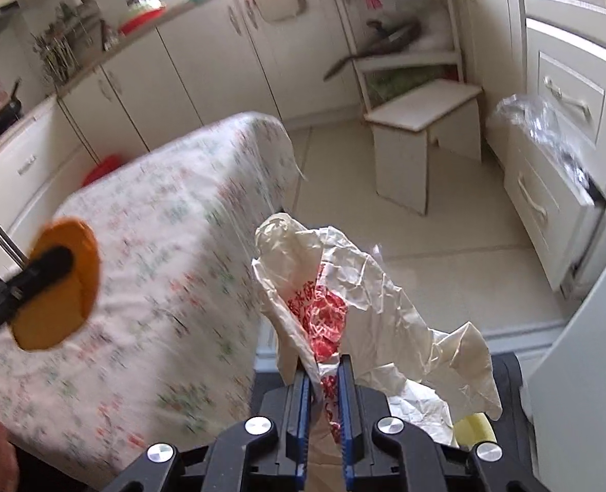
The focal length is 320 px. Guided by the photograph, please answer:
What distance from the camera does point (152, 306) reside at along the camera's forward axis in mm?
225

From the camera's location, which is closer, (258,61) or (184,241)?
(184,241)

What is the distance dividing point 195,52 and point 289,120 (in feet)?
1.76

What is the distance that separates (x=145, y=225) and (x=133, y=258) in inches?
2.16

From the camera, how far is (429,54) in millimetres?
830

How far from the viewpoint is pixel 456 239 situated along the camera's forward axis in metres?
0.71

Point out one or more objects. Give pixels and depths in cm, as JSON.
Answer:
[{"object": "table", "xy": [161, 262], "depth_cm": 26.6}, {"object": "peel", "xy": [60, 288], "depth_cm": 11.6}]

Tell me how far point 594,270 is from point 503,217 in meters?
0.34

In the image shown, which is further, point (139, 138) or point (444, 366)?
point (139, 138)

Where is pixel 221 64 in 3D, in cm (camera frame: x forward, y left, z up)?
(115.8, 35.5, 78.0)

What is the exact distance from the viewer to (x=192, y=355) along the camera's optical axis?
0.21 metres

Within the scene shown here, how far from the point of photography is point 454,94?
735 mm

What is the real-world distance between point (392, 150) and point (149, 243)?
63.5 centimetres

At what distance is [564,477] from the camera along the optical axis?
0.20 m

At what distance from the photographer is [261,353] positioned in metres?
0.66

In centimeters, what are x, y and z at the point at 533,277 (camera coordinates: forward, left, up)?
(57.1, -51.8, -5.3)

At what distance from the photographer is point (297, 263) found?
13.5 cm

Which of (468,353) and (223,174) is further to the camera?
(223,174)
